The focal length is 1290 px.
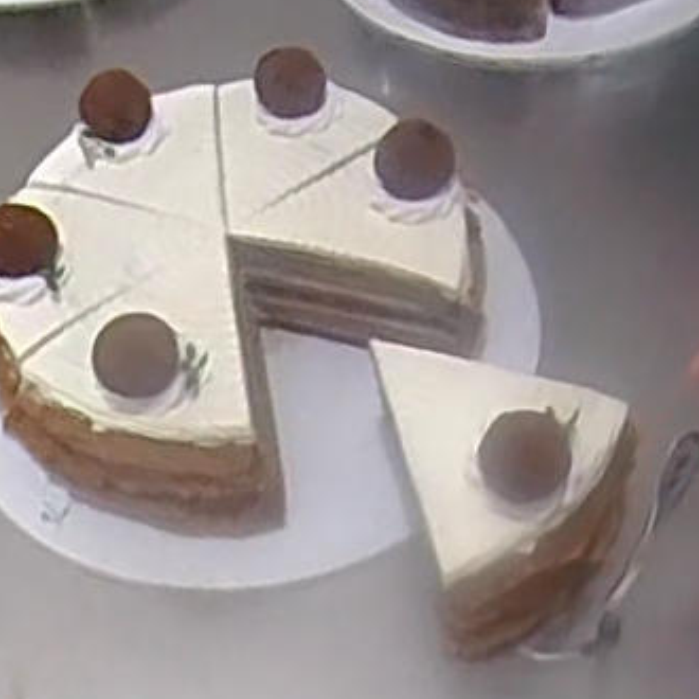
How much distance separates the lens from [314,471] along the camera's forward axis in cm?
44.1

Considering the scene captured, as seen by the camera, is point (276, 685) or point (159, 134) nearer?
point (276, 685)

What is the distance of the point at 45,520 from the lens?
431 millimetres

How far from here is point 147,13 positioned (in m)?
0.649

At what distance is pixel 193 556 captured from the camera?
0.425 metres

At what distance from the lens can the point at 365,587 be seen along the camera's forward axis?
41.4 centimetres

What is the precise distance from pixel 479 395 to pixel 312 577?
8.4 cm

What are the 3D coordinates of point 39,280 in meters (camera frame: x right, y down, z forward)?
(-0.100, -0.022, 0.420)

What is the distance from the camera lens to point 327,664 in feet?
1.315

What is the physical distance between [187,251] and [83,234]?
0.035 m

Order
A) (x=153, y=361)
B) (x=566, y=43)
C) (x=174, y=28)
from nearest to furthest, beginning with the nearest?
(x=153, y=361) < (x=566, y=43) < (x=174, y=28)

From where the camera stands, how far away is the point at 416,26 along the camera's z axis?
575mm

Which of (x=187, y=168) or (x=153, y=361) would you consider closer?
(x=153, y=361)

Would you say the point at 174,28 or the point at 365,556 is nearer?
the point at 365,556

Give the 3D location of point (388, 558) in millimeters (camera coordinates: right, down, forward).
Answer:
(13, 67, 418)

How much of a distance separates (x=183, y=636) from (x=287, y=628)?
0.033 metres

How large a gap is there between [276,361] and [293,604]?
0.101m

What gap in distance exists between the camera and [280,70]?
0.444m

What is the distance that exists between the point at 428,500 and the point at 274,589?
71 millimetres

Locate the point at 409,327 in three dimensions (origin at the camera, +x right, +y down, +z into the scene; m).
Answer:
(0.021, -0.008, 0.449)

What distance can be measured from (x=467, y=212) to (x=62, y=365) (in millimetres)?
146

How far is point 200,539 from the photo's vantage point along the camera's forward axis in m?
0.427

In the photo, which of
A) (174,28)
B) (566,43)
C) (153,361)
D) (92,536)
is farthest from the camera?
(174,28)
